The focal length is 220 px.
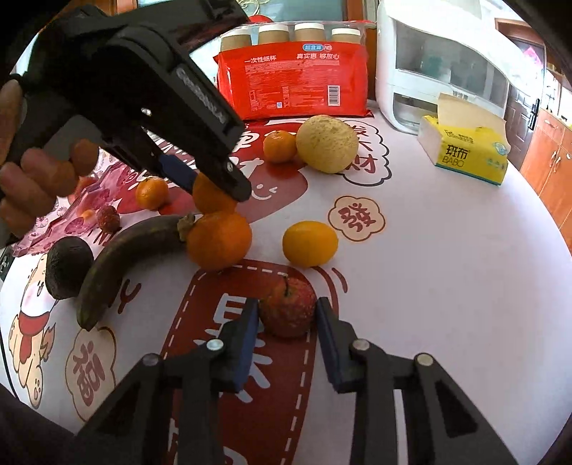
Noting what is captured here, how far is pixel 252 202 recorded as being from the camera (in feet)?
0.665

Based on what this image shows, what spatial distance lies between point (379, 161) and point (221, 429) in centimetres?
29.9

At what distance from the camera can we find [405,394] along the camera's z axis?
0.198 feet

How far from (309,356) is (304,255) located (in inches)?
2.42

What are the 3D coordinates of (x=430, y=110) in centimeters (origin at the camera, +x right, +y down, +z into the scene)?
(23.5, -22.1, 24.7)

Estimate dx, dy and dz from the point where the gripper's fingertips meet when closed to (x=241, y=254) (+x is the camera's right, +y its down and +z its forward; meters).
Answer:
(-0.030, -0.031, 0.009)

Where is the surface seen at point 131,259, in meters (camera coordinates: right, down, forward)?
(-0.131, 0.011, 0.151)

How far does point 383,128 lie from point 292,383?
39.8 centimetres

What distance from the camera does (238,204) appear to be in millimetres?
203

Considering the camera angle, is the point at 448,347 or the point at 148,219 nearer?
the point at 448,347

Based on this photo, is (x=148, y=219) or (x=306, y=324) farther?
(x=148, y=219)

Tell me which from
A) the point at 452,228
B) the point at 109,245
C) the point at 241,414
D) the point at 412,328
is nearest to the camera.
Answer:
the point at 241,414

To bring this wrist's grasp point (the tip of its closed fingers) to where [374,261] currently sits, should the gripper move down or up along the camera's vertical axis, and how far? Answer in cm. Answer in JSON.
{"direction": "up", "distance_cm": 2.6}

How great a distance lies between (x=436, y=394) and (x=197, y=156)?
157 mm

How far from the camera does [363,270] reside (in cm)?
14.5

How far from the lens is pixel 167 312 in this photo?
0.442 ft

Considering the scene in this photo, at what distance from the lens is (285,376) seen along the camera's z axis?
106 mm

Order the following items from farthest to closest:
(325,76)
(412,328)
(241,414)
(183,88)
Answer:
(325,76) → (412,328) → (241,414) → (183,88)

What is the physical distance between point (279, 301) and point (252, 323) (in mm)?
18

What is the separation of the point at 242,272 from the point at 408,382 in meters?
0.124

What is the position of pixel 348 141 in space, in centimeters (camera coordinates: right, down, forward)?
(5.9, -10.2, 18.9)

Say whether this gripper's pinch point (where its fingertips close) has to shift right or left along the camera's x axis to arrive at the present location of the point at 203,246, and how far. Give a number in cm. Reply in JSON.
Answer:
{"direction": "left", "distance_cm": 5.2}

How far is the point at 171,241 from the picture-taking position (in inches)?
6.07

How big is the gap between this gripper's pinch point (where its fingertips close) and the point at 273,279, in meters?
0.025

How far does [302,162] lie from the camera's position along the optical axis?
0.245 meters

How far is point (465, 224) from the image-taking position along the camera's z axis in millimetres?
165

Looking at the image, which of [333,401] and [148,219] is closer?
[333,401]
